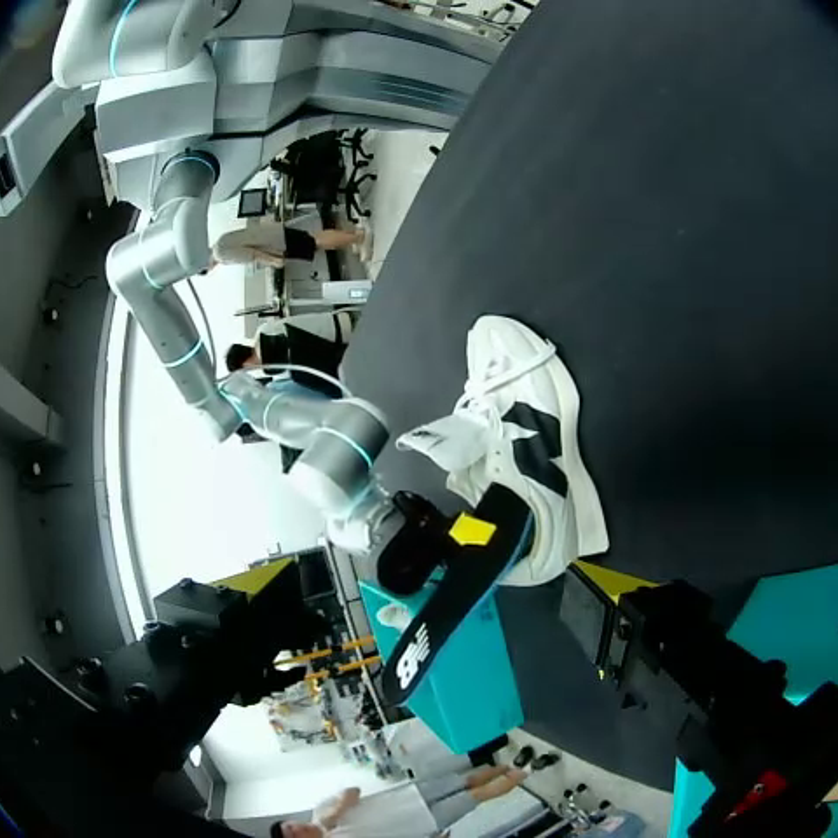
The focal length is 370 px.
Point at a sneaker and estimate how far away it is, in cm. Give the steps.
Location: (508, 435)
Edges: (463, 496), (579, 406)
Size in pixels = √((579 - 463)² + (496 - 406)²) = 147 px
Physical size ≈ 14.5 cm
Distance = focal length × physical size / size in pixels = 370 × 14.5 / 147 = 36.5 cm
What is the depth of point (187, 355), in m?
0.534
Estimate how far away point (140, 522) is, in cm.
245.4
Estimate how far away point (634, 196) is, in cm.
23.8
